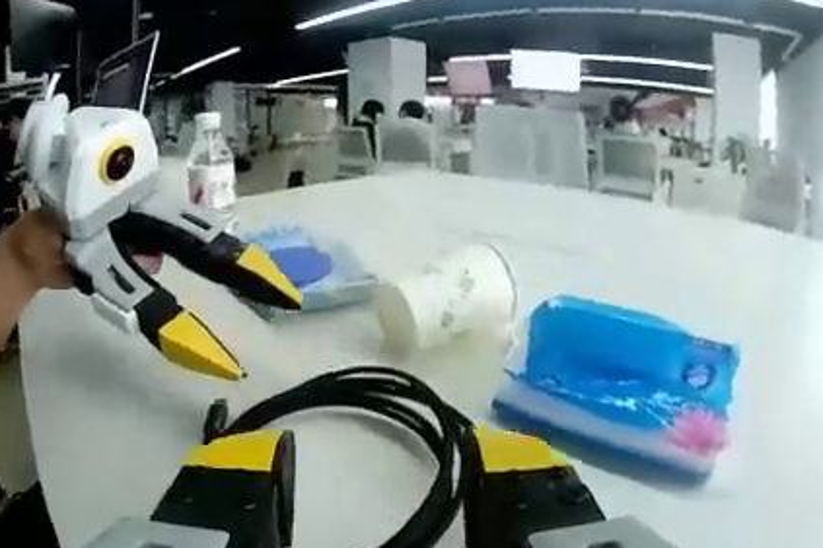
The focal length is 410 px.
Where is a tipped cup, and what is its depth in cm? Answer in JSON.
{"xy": [450, 300], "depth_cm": 26.4}
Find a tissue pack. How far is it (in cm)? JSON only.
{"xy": [623, 376], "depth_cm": 18.7}
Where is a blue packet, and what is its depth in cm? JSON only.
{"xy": [306, 263], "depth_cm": 42.0}
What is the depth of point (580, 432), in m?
0.18
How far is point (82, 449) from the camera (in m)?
0.17
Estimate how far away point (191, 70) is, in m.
4.71
